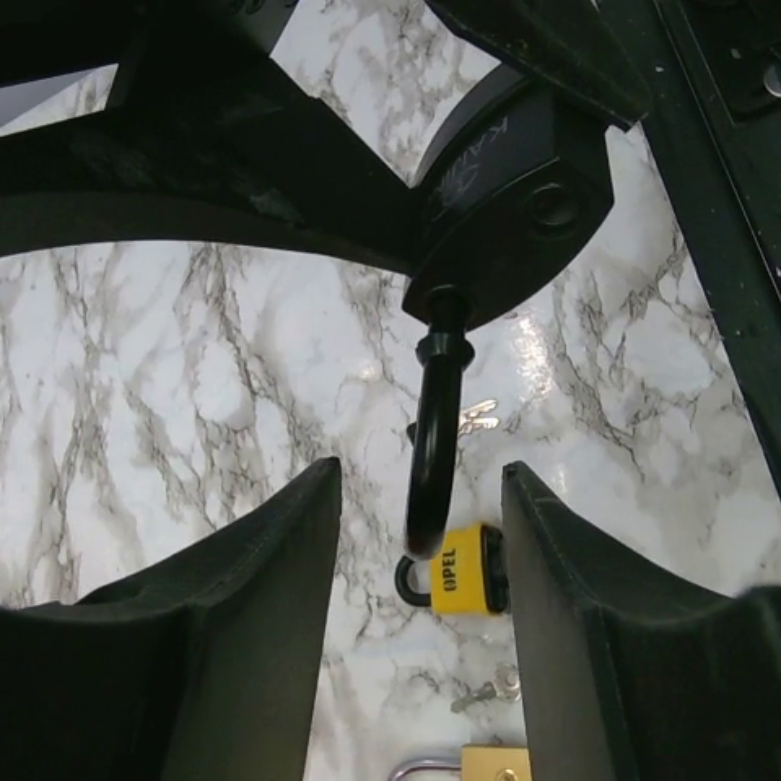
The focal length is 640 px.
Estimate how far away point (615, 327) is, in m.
0.366
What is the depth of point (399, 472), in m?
0.395
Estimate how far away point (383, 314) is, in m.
0.429
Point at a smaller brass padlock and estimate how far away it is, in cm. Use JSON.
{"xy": [467, 570], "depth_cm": 33.3}
